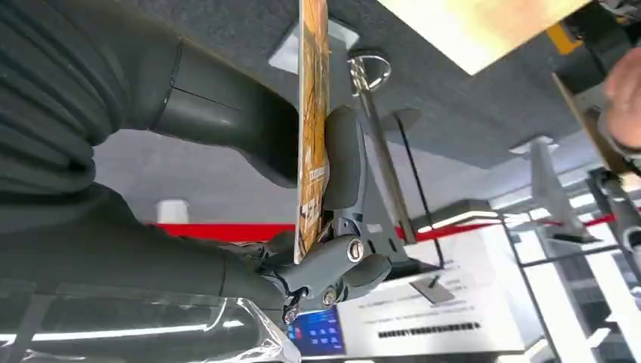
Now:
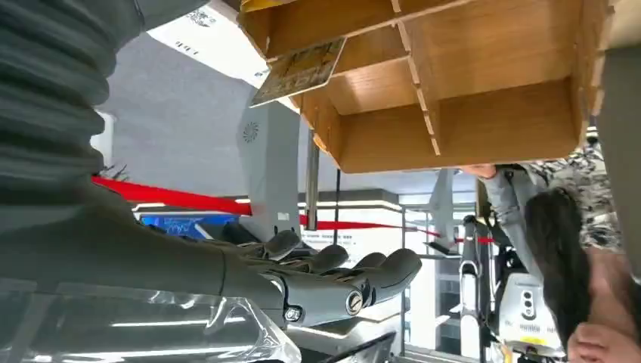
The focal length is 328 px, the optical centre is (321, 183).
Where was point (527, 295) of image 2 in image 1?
out of view
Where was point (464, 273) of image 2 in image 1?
[634, 246]
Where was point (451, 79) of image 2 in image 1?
out of view
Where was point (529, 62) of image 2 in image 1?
out of view
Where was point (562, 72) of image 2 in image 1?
out of view
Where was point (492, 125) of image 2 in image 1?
out of view
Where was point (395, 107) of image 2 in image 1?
out of view
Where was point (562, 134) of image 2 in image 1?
out of view
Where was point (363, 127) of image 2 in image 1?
out of view
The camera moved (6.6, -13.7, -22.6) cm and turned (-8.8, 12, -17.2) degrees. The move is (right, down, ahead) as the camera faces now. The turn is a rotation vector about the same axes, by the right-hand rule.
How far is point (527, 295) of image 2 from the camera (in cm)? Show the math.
In image 1: out of view, so can't triangulate
Estimated depth ≈ 152.9 cm
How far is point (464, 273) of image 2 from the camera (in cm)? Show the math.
In image 1: (634, 246)
Lens distortion: small
With the camera's turn undone = (634, 246) rotated by (8.8, -12, 17.2) degrees = (498, 255)
Disparity in x = 498 − 464 = 34 px
Pixels from centre = 498 − 321 = 177 px
Depth = (focal length × move right − pixels from centre × move ahead) ÷ disparity = (328 × 6.6 − 177 × (-22.6)) ÷ 34 = (2164.8 − (-4000.2)) ÷ 34 = 6165 ÷ 34 = 181.3 cm
